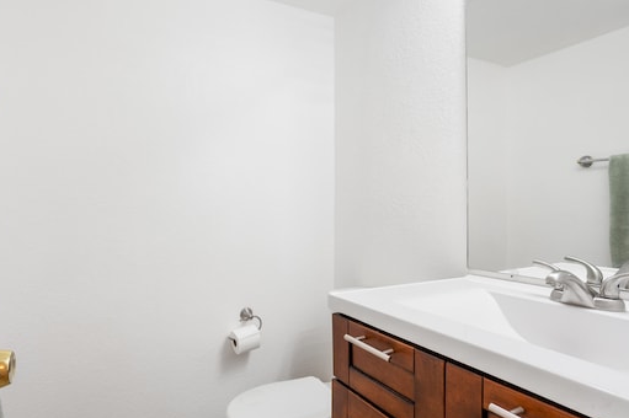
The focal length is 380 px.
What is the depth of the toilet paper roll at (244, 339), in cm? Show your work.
Edge pixels: (228, 338), (260, 338)
Real size ≈ 15.0 cm
Apparent size = 260 − 228 = 32 px
Depth = focal length × real size / apparent size = 380 × 15.0 / 32 = 178.1 cm
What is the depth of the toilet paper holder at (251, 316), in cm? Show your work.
Edge pixels: (239, 313), (262, 321)
Real size ≈ 12.1 cm
Apparent size = √((262 − 239)² + (321 − 313)²) = 24 px
Depth = focal length × real size / apparent size = 380 × 12.1 / 24 = 191.6 cm
